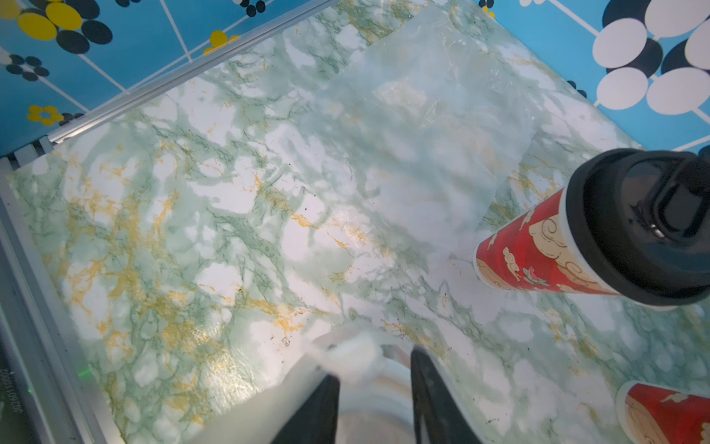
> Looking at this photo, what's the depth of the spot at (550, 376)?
27.5 cm
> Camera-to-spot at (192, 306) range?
26.7 cm
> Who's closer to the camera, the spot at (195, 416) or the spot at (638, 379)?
the spot at (195, 416)
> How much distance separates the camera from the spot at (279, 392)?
25.1 cm
